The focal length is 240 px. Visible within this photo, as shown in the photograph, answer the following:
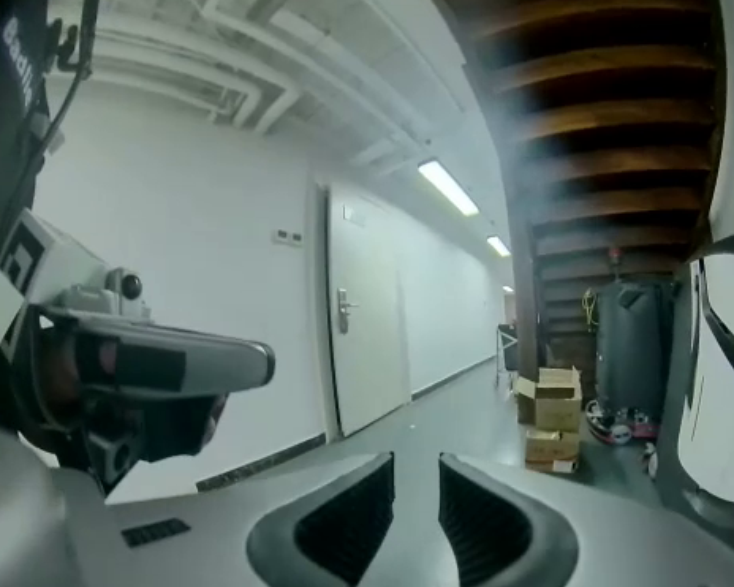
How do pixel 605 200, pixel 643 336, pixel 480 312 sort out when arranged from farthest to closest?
pixel 480 312
pixel 605 200
pixel 643 336

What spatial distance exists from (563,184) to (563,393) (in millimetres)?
1277

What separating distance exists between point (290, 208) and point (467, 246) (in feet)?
10.457

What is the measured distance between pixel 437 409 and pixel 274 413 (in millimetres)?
1477

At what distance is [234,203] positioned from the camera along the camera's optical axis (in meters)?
1.422

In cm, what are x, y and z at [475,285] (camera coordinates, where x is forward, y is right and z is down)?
(403.0, 192.3, -18.6)

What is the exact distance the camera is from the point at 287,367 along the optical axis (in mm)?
1506

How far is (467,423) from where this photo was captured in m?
1.624

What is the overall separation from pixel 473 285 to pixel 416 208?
1.896m

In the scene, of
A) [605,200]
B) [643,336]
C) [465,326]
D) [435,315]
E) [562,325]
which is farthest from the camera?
[465,326]

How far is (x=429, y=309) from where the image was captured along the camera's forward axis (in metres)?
2.791

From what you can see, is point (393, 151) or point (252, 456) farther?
point (393, 151)

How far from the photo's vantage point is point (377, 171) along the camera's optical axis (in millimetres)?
2300

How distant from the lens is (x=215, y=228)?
1333mm

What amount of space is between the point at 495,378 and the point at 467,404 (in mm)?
876

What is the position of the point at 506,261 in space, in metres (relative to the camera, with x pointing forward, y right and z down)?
(4.906, 3.138, -0.824)

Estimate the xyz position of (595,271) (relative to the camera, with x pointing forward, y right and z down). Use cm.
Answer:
(132.3, 169.3, -24.8)

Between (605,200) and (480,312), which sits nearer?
(605,200)

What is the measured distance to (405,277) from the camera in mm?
2526

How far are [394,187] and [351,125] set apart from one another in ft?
2.904

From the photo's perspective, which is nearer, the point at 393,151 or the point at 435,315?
the point at 393,151

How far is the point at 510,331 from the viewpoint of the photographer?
2563mm

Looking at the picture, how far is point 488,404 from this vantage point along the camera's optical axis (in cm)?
198.1
